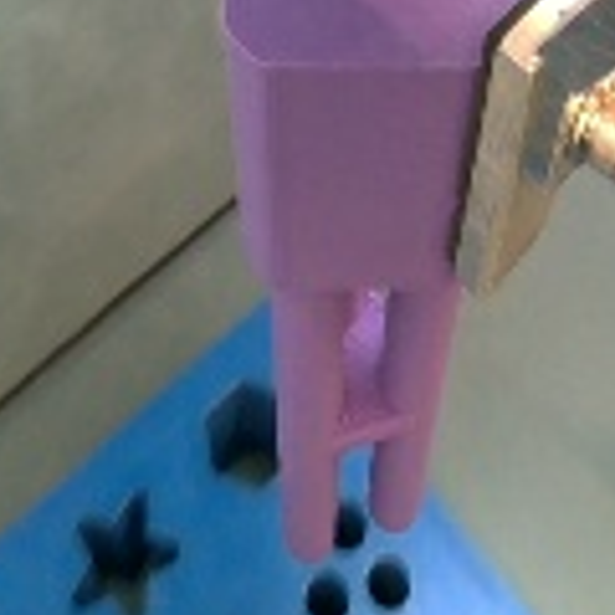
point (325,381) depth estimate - 191 mm
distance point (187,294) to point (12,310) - 96 mm
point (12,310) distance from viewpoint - 433 mm
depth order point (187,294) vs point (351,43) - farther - Point (187,294)
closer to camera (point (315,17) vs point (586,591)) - Point (315,17)
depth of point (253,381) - 384 mm
